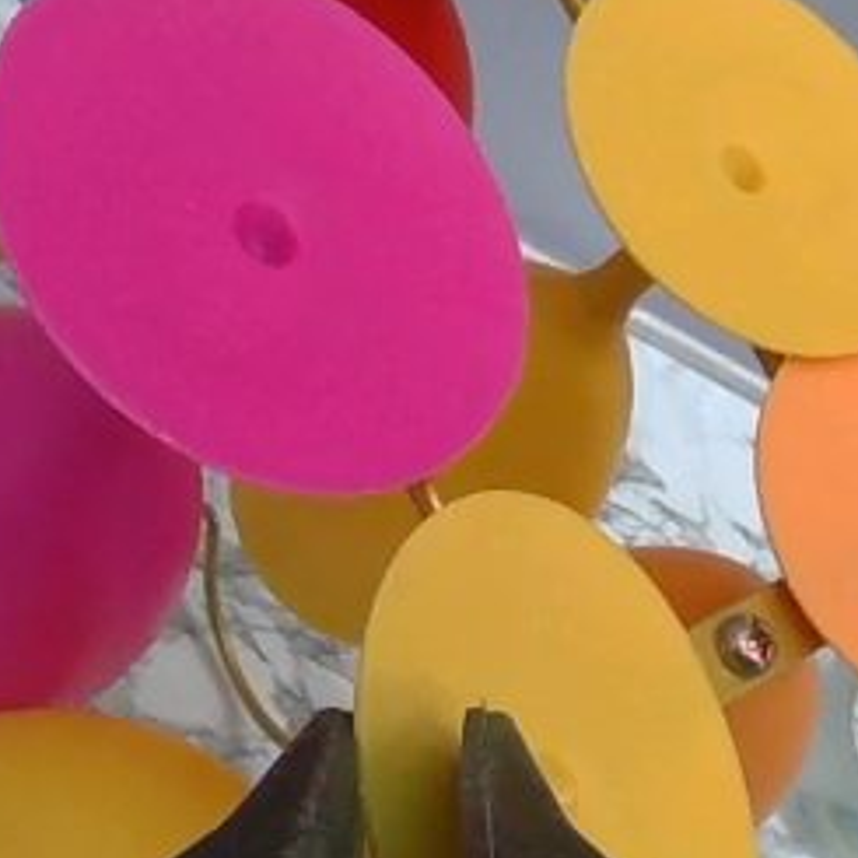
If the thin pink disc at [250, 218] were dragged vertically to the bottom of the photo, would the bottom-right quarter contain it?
no
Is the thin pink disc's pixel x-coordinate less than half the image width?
yes
